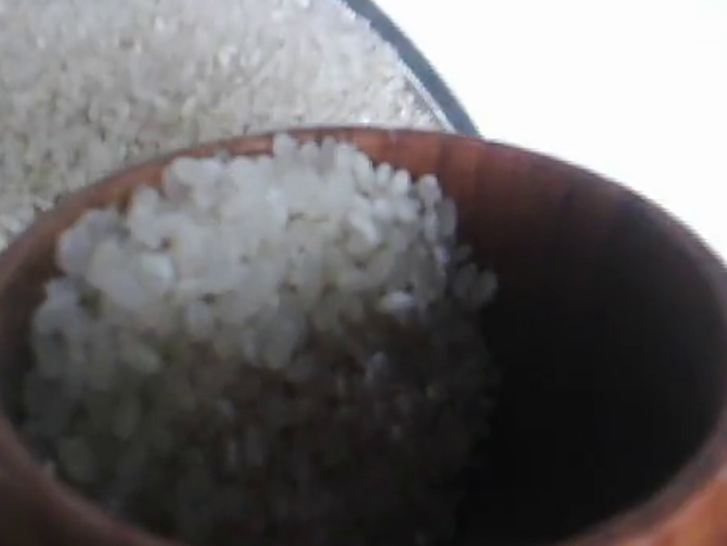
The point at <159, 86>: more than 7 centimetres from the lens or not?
yes

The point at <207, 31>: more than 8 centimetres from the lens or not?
yes

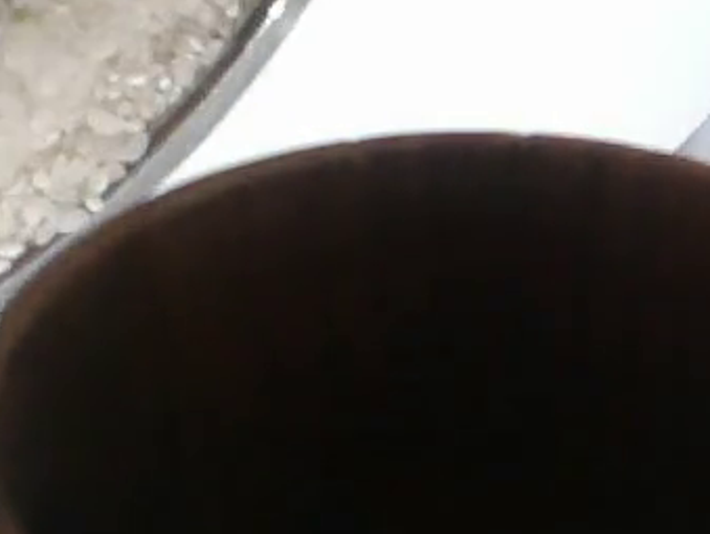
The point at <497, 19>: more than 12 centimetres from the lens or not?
yes

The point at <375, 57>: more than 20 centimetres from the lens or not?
yes

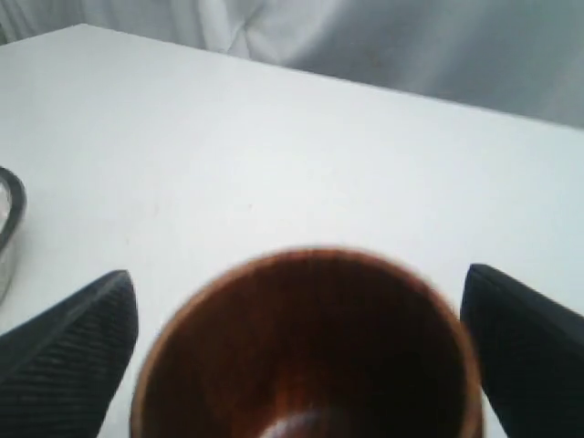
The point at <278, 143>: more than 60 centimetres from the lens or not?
no

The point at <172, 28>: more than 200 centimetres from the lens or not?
no

